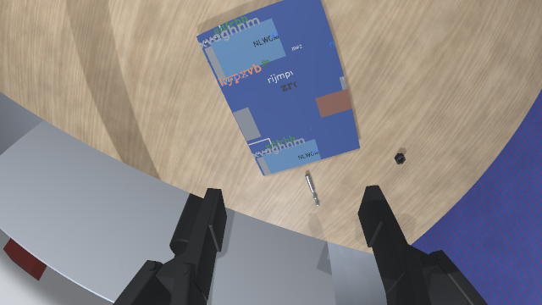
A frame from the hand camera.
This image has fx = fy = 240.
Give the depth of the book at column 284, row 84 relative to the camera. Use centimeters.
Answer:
29.4
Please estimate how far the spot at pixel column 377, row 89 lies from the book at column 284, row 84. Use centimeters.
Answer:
13.0
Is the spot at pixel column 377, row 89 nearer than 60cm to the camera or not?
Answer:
Yes
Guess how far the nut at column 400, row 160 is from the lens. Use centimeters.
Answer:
35.8
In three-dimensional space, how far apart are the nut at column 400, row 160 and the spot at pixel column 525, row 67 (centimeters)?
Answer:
32.8
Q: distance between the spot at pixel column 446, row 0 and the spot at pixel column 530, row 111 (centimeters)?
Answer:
38.5
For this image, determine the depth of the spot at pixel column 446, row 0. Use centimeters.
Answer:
21.9
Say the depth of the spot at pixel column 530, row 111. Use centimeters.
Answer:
31.2
